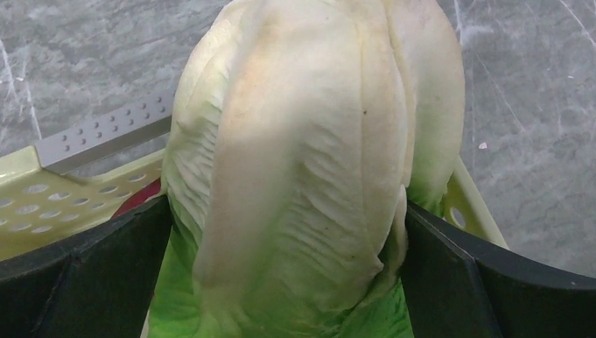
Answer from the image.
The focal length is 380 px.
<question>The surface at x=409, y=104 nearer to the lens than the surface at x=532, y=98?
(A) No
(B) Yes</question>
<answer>B</answer>
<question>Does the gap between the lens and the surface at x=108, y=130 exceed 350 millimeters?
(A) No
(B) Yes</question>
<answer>A</answer>
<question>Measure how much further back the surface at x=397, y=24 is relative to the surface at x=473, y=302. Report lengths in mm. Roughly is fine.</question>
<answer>27 millimeters.</answer>
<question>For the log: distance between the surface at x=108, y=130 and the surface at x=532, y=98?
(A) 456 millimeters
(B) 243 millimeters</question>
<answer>B</answer>
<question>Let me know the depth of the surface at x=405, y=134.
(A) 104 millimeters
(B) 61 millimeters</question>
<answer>A</answer>
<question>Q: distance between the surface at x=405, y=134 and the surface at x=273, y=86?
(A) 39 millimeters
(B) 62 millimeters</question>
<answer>A</answer>
